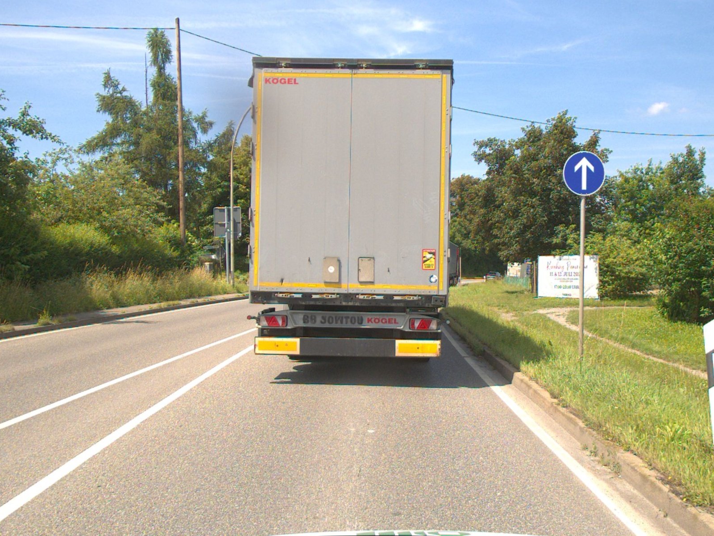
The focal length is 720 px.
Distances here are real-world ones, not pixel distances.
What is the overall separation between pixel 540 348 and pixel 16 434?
24.5 feet

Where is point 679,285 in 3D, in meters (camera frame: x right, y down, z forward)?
(8.50, 0.44, 18.78)

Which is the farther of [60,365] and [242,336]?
[242,336]

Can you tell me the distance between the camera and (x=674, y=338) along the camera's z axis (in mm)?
16360

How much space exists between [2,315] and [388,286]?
37.6 feet

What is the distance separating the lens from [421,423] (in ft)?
23.0

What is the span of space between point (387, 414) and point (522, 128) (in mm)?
32614

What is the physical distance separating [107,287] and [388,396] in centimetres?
1590

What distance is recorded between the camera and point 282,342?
9220 mm

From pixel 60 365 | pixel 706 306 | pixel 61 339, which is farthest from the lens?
pixel 706 306

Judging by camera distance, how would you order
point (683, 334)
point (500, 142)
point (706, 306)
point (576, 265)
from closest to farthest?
point (683, 334)
point (706, 306)
point (576, 265)
point (500, 142)

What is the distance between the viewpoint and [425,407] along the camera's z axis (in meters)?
7.98

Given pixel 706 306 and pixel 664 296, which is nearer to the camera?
pixel 706 306

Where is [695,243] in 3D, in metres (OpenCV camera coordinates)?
(8.95, -0.61, 18.82)

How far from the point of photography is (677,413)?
6264mm

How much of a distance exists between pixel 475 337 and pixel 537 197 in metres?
23.2

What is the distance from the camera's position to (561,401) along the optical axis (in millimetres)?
7413

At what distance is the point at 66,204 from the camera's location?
71.1 feet

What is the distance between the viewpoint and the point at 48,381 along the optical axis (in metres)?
9.51

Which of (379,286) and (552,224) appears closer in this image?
(379,286)

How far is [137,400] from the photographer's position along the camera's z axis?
8.09 metres

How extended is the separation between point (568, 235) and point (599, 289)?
331cm

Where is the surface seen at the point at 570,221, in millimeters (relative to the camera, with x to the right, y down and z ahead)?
(10434, -2161, 34900)
